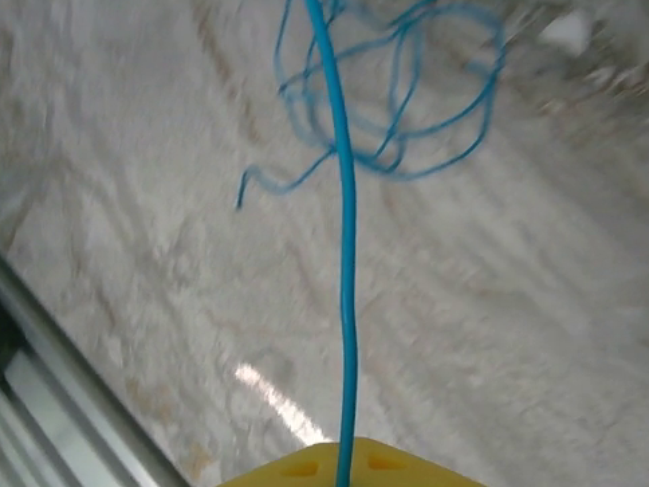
Question: Which of the veined marble table near 549,348 or the surface at 4,295 is the shorter distance from the camera?
Answer: veined marble table near 549,348

Question: What is the depth value of the surface at 205,0? In mm, please.
Answer: 339

Question: Estimate the distance from the camera to the surface at 626,0. In mm, please.
Answer: 235

Question: Which has the lower depth value, the surface at 468,434 or the surface at 326,346?
Answer: surface at 468,434

Question: Where along the depth axis is the surface at 323,421, counting from the camera? In mm, please.
Answer: 249

